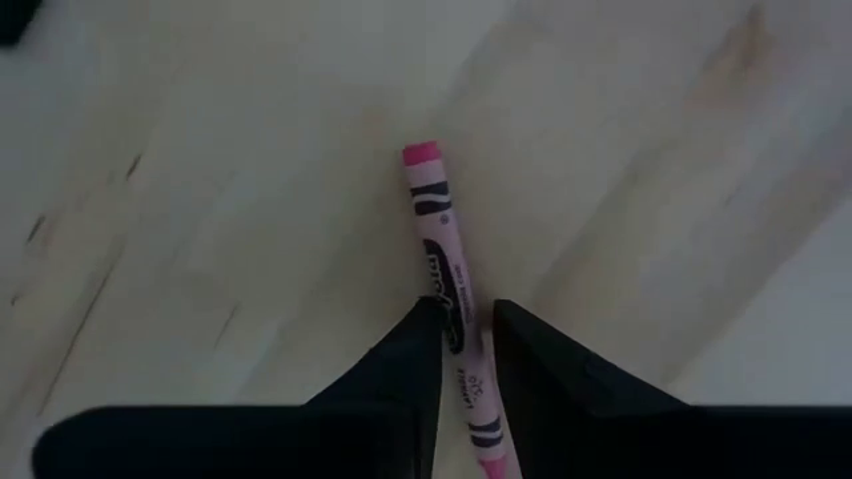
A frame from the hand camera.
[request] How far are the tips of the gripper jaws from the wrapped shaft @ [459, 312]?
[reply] Roughly 11 mm.
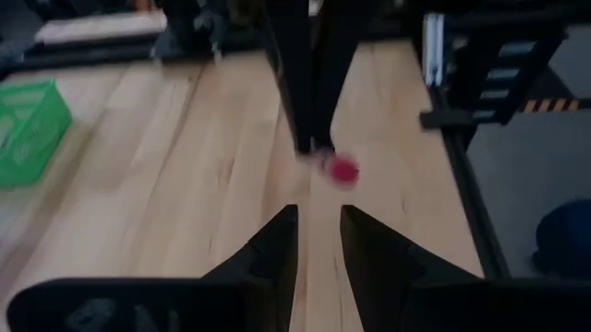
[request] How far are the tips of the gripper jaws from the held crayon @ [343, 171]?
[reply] Roughly 27 mm.
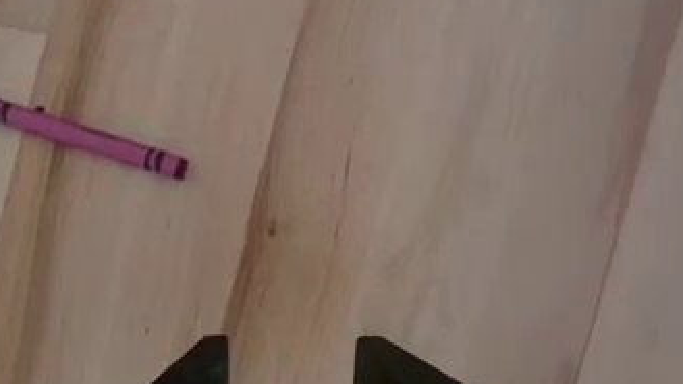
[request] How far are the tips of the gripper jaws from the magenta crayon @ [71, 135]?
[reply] Roughly 174 mm.
